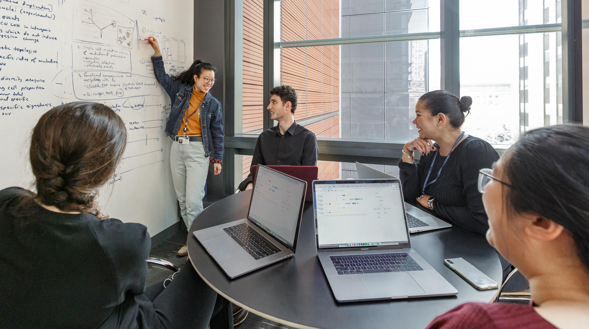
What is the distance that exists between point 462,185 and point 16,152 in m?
2.55

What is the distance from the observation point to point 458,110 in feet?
6.14

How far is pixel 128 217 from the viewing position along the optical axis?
2602 mm

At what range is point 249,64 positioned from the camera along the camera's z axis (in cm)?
368

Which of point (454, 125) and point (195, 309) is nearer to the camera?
point (195, 309)

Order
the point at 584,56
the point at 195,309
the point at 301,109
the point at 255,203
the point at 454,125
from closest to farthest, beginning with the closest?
the point at 195,309 < the point at 255,203 < the point at 454,125 < the point at 584,56 < the point at 301,109

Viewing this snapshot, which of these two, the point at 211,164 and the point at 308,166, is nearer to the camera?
the point at 308,166

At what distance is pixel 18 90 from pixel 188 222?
1788 millimetres

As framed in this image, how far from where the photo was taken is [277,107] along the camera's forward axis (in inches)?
112

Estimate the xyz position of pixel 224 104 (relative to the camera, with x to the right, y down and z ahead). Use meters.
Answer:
(-0.79, -0.68, 3.45)

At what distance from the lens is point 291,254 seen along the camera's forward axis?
1.17 metres

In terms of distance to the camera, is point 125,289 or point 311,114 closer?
point 125,289

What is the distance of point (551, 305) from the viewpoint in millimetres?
469

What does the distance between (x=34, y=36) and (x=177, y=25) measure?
1.53m

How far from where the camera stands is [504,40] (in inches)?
107

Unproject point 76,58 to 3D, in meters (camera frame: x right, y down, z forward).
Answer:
(-1.51, -0.73, 2.11)

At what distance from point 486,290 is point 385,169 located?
223cm

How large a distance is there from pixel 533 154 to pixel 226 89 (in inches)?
129

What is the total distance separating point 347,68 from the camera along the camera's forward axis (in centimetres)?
339

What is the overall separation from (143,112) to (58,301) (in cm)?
223

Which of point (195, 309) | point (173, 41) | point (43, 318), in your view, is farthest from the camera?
point (173, 41)

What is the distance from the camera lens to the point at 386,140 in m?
3.06

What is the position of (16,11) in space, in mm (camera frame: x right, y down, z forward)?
(-1552, -855, 1705)
